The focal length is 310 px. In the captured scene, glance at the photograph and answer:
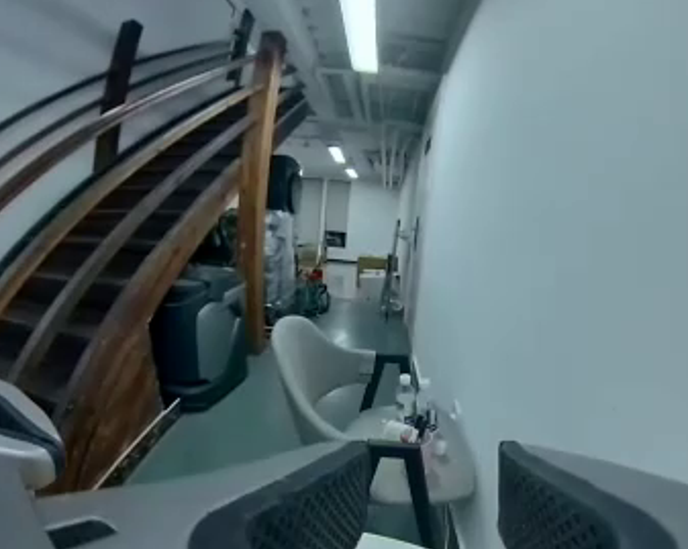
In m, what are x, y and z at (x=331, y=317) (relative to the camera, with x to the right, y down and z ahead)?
(-0.154, 0.510, 3.750)

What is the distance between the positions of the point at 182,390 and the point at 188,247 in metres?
0.800

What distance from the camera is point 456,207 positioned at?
1394 millimetres

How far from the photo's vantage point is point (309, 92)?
3.387 meters

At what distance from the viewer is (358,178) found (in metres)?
4.507

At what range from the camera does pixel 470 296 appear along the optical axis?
1.030 meters

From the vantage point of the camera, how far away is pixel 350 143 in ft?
14.331

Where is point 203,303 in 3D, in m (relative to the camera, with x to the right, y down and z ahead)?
(-0.792, 0.151, 1.754)

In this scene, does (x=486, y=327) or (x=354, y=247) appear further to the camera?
(x=354, y=247)

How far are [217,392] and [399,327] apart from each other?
2193mm

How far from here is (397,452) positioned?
1.879ft

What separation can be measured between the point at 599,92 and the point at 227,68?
1.967 meters

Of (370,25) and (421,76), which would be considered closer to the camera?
(370,25)

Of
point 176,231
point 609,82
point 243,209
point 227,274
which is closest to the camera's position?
point 609,82

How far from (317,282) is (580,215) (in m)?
3.763

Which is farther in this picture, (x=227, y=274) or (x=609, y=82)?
(x=227, y=274)

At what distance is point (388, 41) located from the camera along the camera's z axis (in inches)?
93.72

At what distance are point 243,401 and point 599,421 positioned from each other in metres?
2.015

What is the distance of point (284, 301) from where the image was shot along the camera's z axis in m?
3.290

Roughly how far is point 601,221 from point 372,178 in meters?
4.357

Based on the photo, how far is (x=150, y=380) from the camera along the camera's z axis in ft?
4.786

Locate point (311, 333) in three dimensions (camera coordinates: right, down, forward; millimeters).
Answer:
(-98, 172, 919)

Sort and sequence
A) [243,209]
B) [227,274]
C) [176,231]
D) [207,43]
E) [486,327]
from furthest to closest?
1. [207,43]
2. [243,209]
3. [227,274]
4. [176,231]
5. [486,327]
